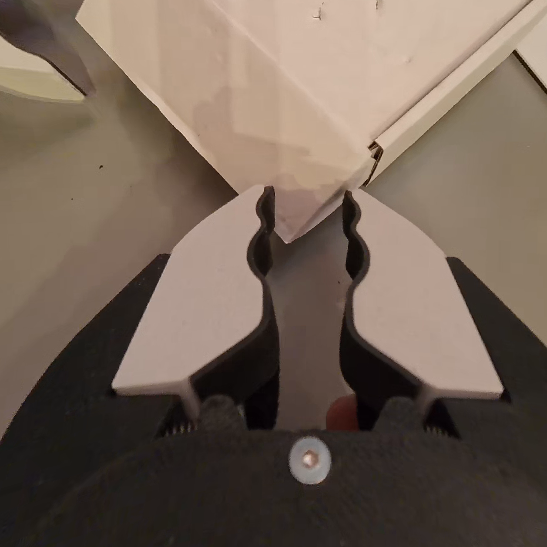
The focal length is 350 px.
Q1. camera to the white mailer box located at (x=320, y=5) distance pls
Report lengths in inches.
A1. 4.9 inches or so.

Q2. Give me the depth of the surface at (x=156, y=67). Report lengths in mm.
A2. About 150 millimeters.

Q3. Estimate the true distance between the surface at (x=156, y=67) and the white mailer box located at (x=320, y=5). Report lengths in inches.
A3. Roughly 3.0 inches in a straight line.

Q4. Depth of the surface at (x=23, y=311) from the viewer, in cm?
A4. About 19.3 centimeters from the camera.

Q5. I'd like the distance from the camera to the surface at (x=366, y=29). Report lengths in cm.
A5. Maybe 12.1 centimeters.

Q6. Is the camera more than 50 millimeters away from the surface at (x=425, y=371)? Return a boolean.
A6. True

